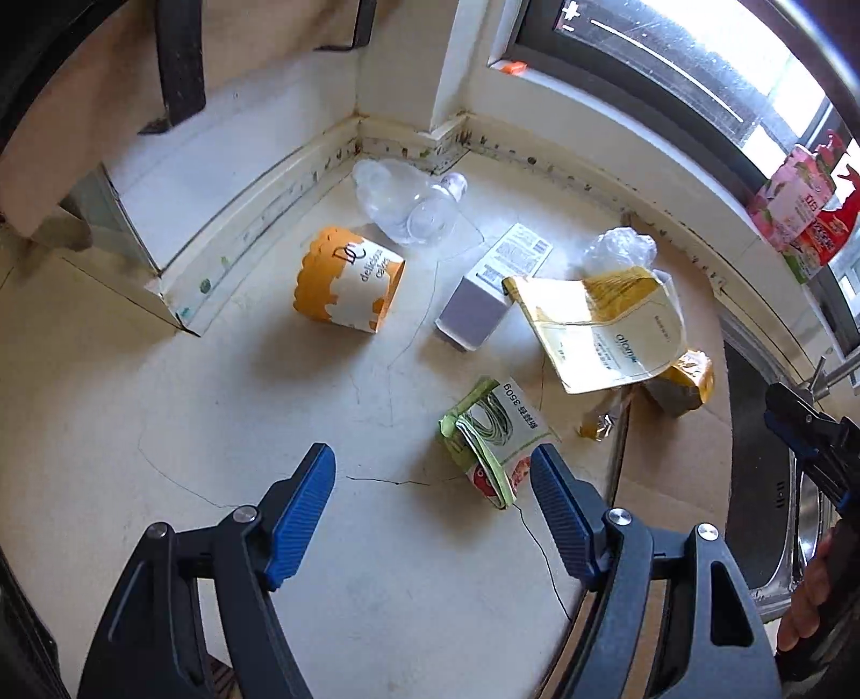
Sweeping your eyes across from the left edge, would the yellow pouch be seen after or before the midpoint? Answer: after
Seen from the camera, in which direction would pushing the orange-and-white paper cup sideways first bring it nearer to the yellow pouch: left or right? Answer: right
